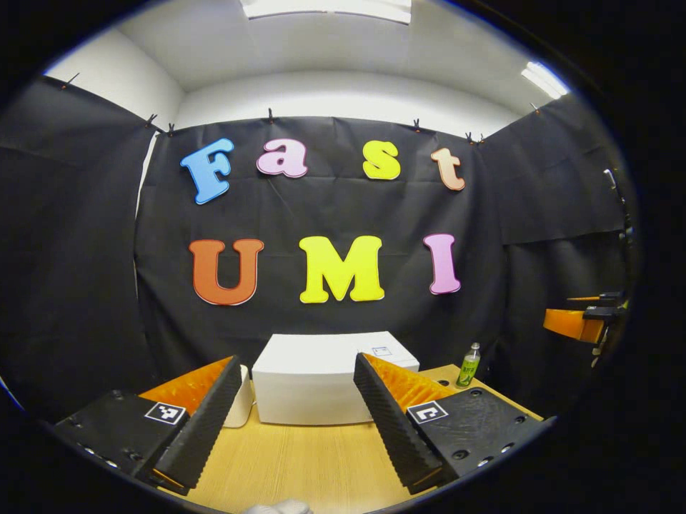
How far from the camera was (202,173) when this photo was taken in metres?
0.784

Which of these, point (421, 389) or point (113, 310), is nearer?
point (421, 389)

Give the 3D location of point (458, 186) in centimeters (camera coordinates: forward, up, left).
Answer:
(101.2, 39.8, -60.3)

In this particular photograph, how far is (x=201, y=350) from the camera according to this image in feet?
2.298

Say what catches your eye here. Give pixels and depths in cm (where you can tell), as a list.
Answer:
- green bottle (468, 364): 57.3 cm
- white microwave (305, 382): 42.1 cm
- wooden table (305, 460)

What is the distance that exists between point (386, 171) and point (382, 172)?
0.020 meters

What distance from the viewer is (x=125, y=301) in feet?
1.808

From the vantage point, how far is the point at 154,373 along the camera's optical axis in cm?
60.5

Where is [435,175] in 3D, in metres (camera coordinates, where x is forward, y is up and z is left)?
(1.024, 0.455, -0.482)

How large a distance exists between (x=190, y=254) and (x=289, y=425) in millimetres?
771

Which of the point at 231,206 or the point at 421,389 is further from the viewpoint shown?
the point at 231,206

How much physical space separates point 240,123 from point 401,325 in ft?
4.271

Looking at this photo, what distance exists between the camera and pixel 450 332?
3.009ft

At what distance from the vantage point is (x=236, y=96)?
3.066 feet

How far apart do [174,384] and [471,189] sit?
1279 millimetres

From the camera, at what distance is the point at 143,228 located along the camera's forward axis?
668 mm

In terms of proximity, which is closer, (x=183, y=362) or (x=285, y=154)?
(x=183, y=362)

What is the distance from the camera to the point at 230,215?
815mm
